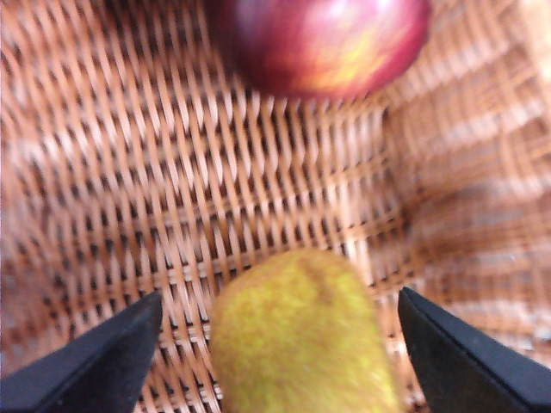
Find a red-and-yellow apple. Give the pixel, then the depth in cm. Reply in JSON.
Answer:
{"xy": [318, 39], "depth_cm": 10.2}

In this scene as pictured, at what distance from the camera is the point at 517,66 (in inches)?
4.20

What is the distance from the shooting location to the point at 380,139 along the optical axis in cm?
15.3

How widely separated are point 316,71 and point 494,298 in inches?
3.60

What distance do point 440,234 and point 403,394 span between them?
0.209 feet

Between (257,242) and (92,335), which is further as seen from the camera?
(257,242)

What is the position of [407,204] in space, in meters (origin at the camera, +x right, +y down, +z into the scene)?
(0.048, -0.001, 0.150)

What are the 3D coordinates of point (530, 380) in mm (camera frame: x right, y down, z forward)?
(46, 33, 73)

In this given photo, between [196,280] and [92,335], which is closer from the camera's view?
[92,335]

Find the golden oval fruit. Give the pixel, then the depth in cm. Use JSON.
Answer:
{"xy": [301, 335], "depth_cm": 9.9}

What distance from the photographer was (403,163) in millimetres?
148

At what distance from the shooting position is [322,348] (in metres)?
0.10

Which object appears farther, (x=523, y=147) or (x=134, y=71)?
(x=134, y=71)

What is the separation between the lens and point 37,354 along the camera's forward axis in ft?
0.42

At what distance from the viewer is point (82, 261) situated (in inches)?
5.55

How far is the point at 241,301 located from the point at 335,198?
6.5 centimetres

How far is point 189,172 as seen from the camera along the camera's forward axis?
0.15 metres

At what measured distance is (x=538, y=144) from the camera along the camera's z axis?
0.11m

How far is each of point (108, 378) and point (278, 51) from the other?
0.302ft
